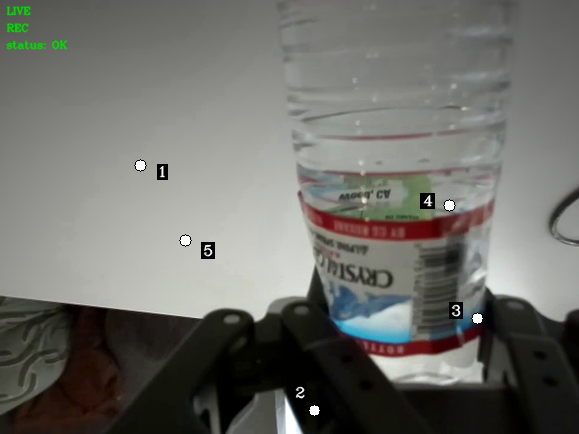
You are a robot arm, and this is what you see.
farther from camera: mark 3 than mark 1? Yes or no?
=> No.
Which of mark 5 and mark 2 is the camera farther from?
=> Mark 5.
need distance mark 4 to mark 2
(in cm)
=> Around 5.5 centimeters.
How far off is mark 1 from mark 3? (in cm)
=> Around 26.4 centimeters.
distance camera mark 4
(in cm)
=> Around 10.1 centimeters.
